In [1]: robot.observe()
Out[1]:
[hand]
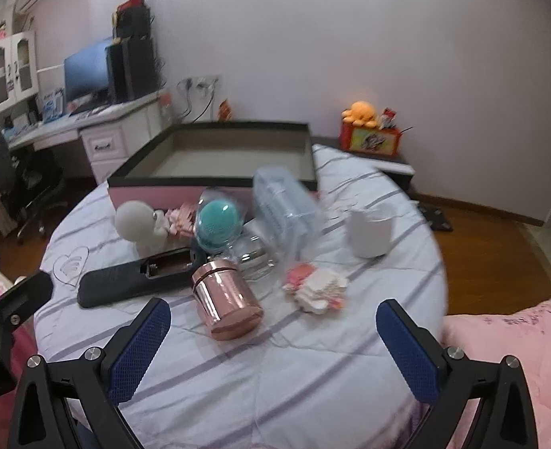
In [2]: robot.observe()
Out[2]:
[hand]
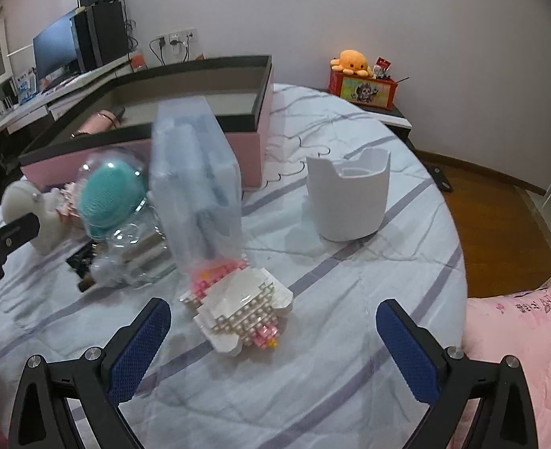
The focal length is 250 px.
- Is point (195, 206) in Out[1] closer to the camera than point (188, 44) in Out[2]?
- yes
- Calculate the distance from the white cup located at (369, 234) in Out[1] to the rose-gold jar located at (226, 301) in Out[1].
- 158 mm
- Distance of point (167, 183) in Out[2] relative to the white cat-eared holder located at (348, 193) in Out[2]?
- 96 mm
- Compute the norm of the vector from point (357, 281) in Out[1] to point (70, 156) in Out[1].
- 2552 mm
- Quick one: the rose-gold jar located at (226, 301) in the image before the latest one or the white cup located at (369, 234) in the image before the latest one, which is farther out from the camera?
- the white cup
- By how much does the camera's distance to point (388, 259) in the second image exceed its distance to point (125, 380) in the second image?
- 86 mm
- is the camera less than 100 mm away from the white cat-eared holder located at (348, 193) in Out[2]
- no
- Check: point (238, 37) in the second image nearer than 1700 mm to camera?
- yes
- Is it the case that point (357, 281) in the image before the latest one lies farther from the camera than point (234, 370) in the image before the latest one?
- yes
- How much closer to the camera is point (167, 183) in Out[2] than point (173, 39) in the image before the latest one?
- 1031 mm
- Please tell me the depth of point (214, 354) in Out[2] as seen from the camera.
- 107 mm
